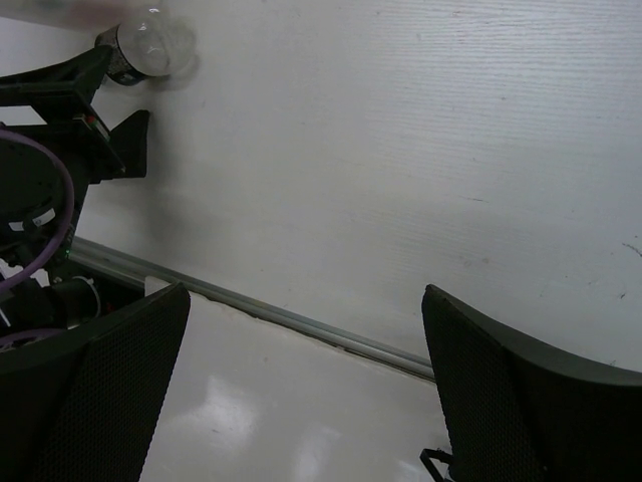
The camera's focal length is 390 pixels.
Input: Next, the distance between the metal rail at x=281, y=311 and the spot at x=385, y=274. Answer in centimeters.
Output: 12.9cm.
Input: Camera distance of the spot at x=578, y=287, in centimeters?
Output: 30.7cm.
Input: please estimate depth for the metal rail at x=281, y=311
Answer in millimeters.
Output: 434mm.
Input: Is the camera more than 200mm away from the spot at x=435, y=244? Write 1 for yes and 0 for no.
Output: 1
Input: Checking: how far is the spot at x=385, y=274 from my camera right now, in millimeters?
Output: 374mm.
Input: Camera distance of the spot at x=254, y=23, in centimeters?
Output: 38.3cm.
